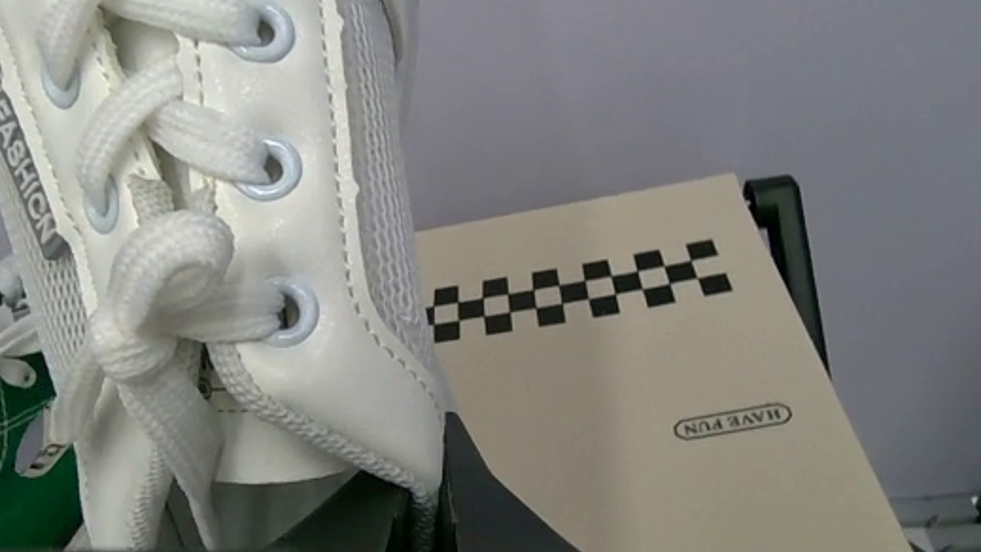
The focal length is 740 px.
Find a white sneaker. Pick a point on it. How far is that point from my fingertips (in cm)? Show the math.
Where the fingertips would meet: at (423, 429), depth ≈ 14.9 cm
White sneaker: at (184, 61), depth ≈ 9.4 cm
Ahead = object depth − fingertip depth = 9.4 − 14.9 = -5.5 cm
Right of the fingertips ≈ -3.0 cm
Down from the fingertips ≈ -5.4 cm
Total distance = √(ahead² + right² + down²) = √((-5.5)² + (-3.0)² + (-5.4)²) = 8.3 cm
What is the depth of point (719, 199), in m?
0.364
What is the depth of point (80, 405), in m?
0.107
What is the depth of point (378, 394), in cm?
10.1
